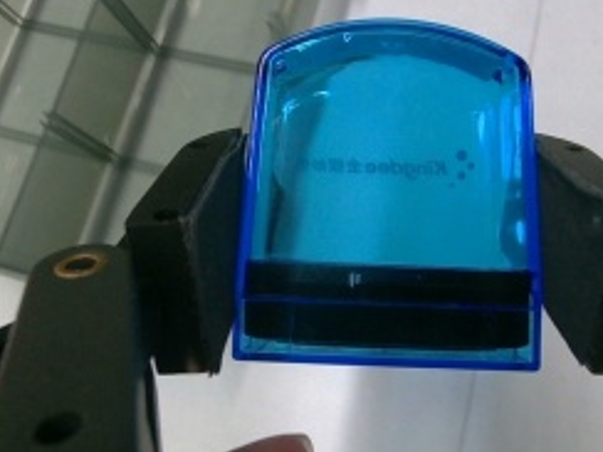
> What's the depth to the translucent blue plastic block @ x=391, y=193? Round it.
0.09 meters
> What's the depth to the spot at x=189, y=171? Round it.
0.09 meters
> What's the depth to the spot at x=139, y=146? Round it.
0.22 meters
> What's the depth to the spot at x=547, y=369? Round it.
0.17 meters
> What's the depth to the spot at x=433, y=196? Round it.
0.09 meters
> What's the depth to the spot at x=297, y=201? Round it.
0.10 meters
